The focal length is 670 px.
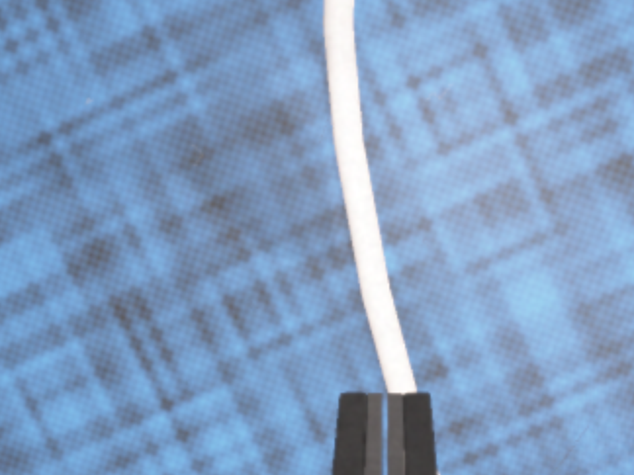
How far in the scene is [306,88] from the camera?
0.497 ft

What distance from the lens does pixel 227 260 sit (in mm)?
161

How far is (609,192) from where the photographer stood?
14.3 centimetres

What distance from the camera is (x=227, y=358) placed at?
165 millimetres

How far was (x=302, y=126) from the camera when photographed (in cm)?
15.3

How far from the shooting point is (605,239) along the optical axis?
0.145 meters

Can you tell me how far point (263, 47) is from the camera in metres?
0.152

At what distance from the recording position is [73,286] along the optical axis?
0.168m

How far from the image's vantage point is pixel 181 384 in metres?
0.168
